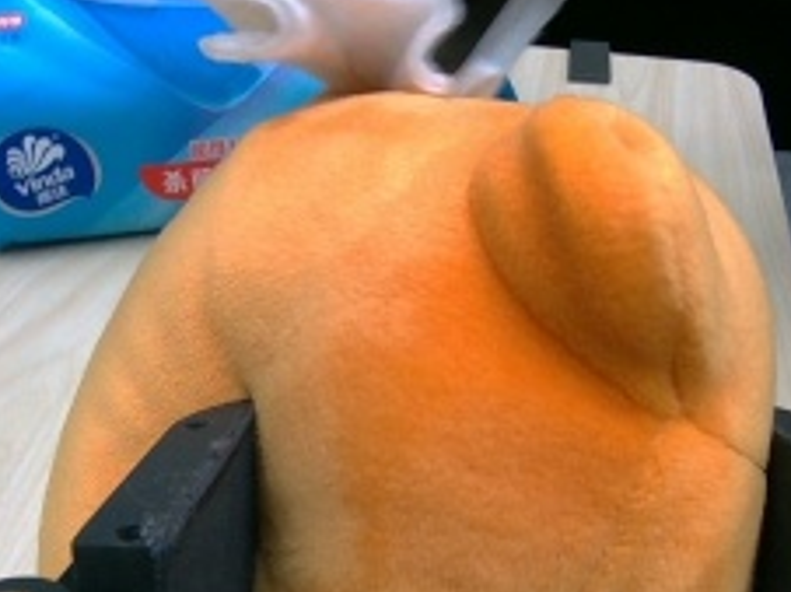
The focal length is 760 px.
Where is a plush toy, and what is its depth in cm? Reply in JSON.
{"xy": [449, 271], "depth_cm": 8.0}
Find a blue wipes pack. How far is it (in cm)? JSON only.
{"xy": [78, 113], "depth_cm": 24.4}
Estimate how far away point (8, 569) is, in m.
0.187
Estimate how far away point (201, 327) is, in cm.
9.2
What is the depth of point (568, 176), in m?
0.073
